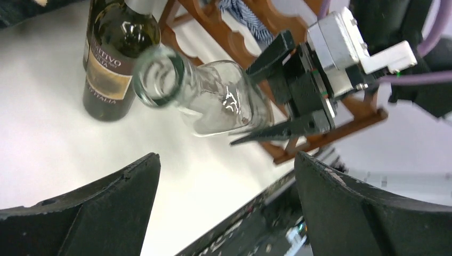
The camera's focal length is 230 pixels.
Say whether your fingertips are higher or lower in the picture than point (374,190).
Higher
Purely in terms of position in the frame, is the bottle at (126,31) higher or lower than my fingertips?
Higher
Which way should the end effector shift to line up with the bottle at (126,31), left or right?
Left
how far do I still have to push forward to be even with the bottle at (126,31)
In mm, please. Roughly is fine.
158 mm
